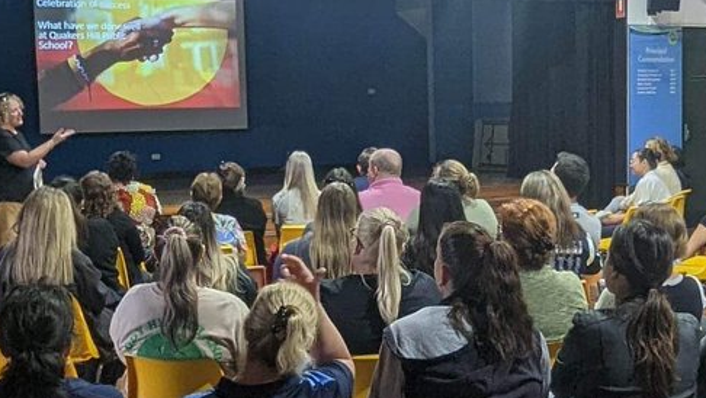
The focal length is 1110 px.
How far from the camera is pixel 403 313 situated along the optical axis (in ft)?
12.5

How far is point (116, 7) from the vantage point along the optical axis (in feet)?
35.1

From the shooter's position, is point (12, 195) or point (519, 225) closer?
point (519, 225)

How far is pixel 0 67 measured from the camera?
38.4 ft

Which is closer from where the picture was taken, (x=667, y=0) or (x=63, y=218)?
(x=63, y=218)

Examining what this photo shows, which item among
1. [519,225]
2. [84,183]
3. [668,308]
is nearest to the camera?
[668,308]

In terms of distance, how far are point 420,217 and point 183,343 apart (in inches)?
57.3

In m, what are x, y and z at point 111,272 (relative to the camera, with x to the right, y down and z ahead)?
(-1.06, 0.33, 5.05)

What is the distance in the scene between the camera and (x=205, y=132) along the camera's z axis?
39.3 ft

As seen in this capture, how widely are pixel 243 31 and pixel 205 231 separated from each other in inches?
295

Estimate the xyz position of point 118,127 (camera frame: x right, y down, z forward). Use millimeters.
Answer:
(-2240, -687, 11024)

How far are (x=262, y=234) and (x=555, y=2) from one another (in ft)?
21.0

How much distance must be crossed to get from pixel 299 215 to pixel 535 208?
9.45ft

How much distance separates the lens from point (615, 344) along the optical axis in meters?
2.84

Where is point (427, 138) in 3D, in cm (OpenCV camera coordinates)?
(92, -73, 1350)

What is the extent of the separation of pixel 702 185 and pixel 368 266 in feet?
31.5

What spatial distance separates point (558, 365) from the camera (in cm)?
296

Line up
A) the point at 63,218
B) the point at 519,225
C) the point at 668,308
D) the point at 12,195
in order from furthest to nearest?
the point at 12,195 > the point at 63,218 > the point at 519,225 > the point at 668,308

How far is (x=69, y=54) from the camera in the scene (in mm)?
10633

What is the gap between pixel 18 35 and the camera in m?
11.8

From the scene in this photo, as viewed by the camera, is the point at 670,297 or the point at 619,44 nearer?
the point at 670,297

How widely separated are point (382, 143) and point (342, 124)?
23.7 inches

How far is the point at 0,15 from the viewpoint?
1171cm
